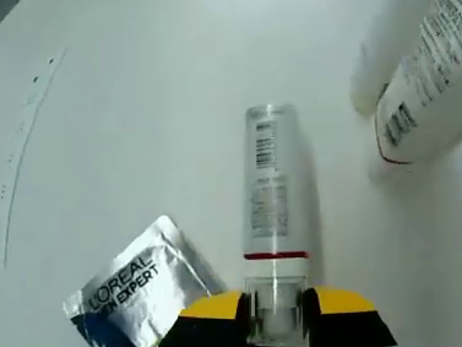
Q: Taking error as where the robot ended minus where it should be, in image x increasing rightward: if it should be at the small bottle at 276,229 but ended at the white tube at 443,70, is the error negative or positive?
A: Positive
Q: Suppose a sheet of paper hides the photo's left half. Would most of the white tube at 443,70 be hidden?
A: No
